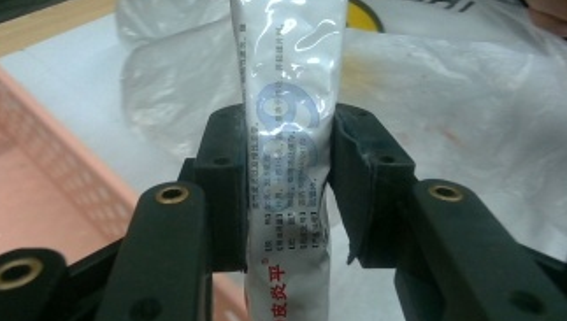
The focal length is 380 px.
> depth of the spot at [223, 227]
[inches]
3.2 in, roughly.
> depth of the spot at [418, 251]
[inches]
3.0 in, roughly.
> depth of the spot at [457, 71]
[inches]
16.1 in, roughly.
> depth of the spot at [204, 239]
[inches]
2.6 in, roughly.
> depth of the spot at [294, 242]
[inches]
3.7 in, roughly.
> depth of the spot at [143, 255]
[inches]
2.4 in, roughly.
